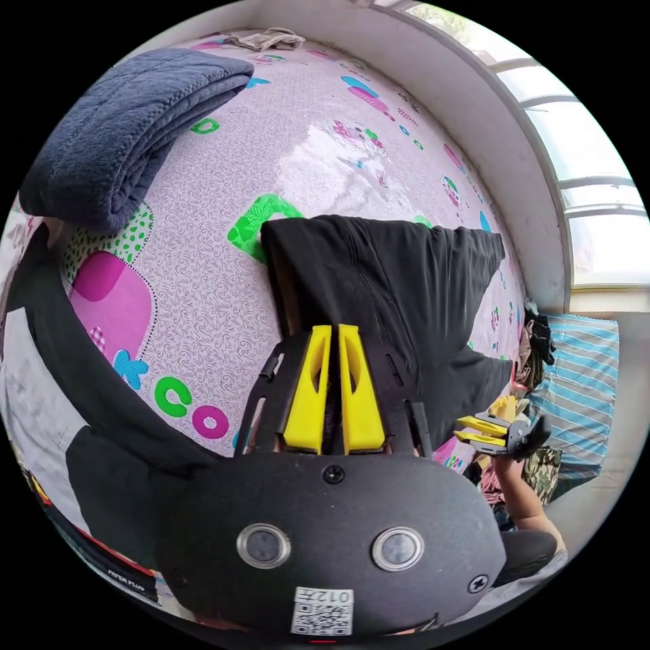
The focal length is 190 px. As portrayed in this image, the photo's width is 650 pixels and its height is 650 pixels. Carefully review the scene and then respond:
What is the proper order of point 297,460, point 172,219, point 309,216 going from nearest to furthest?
point 297,460 < point 172,219 < point 309,216

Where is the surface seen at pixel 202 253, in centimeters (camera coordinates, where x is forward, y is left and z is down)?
(17.2, 13.8, -8.4)

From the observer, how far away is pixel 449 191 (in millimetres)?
431

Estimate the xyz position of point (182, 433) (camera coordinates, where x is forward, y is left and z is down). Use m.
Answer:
(0.152, 0.158, 0.112)

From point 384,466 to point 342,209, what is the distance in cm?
30.2

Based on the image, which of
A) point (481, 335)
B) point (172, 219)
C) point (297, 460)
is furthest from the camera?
point (481, 335)

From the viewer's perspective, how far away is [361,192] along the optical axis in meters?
0.269

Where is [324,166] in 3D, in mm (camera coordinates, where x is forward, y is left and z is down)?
(237, 6, -258)

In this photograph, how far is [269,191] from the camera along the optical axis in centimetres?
20.2

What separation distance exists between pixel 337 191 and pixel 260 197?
0.394 ft

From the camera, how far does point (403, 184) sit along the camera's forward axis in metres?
0.324

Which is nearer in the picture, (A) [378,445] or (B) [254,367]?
(A) [378,445]

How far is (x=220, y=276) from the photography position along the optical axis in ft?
0.601

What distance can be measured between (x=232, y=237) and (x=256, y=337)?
118 millimetres

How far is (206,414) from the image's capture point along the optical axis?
173 mm

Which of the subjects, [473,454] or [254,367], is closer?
[254,367]

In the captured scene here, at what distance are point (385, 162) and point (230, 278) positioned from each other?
0.395 metres

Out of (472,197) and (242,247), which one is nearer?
(242,247)

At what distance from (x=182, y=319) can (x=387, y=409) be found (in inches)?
8.07

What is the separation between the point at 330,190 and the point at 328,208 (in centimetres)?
3.6

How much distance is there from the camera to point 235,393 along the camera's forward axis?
0.617 ft

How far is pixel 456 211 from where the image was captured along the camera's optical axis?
1.431 ft

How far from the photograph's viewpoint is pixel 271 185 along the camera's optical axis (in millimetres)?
203
